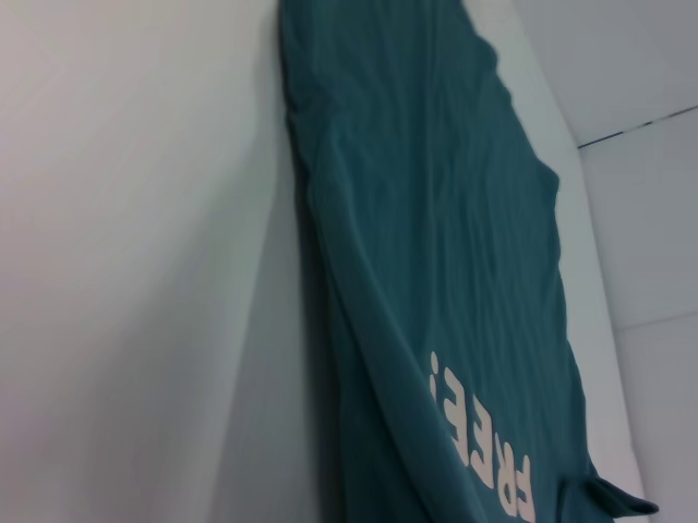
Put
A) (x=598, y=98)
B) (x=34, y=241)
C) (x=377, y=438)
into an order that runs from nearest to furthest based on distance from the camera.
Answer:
1. (x=34, y=241)
2. (x=377, y=438)
3. (x=598, y=98)

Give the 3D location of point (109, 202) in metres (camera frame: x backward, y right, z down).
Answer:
(-0.203, -0.071, -0.019)

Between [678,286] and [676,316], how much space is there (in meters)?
0.05

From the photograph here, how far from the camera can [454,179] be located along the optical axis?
51.0cm

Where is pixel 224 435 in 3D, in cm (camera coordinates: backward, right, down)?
(-22.0, -3.9, 5.6)

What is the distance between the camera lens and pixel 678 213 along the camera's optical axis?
1.05 m

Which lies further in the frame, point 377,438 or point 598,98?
point 598,98

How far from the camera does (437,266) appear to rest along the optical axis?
0.42 metres

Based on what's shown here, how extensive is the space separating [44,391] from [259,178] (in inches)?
5.43

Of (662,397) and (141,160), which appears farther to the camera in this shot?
(662,397)

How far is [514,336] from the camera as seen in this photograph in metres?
0.54

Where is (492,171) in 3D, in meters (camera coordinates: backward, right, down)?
(-0.620, 0.140, -0.088)

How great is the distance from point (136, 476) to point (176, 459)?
0.02 m

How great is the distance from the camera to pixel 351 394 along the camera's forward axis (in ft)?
0.90

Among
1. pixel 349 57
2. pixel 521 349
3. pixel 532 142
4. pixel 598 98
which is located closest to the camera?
pixel 349 57

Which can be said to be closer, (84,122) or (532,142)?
(84,122)

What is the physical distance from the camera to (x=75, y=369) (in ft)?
0.58

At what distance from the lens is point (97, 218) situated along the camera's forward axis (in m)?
0.20

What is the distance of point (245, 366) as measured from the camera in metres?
0.24

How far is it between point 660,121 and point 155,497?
116.6 cm

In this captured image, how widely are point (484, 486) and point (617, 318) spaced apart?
28.31 inches

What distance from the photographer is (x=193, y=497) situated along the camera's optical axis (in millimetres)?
202

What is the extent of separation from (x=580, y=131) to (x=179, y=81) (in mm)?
1054
